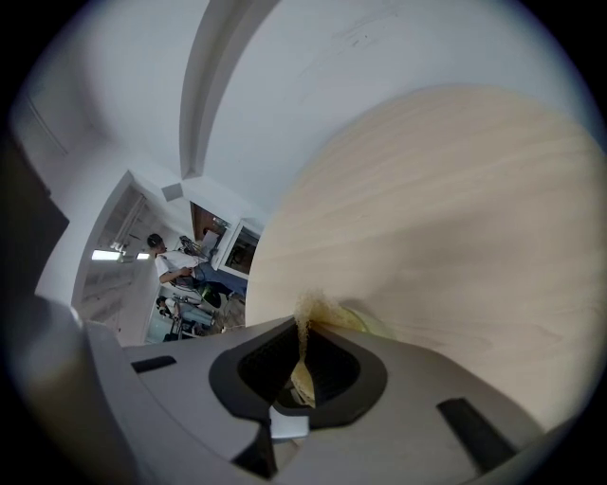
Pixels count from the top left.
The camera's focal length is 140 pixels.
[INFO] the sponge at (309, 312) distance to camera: 102mm
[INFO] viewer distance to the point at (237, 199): 1411mm
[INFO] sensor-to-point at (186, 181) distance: 1093mm
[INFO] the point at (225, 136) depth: 713mm
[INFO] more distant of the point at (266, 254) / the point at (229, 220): the point at (229, 220)
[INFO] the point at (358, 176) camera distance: 311mm
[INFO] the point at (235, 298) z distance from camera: 2425mm
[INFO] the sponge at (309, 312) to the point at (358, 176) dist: 323mm
